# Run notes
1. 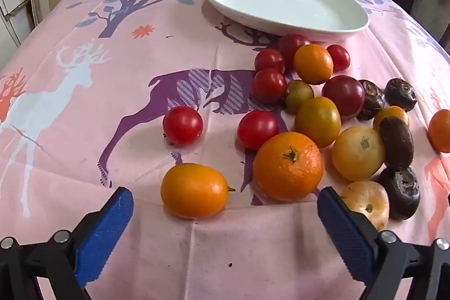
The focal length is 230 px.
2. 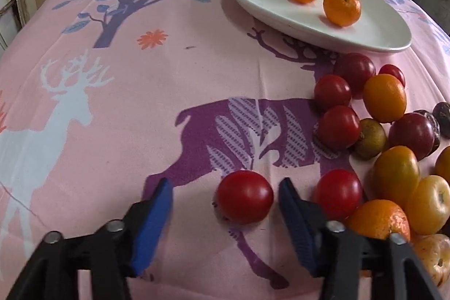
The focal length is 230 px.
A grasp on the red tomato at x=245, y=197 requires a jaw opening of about 3 cm.
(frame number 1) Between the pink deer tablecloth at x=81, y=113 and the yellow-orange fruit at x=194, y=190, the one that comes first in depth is the yellow-orange fruit.
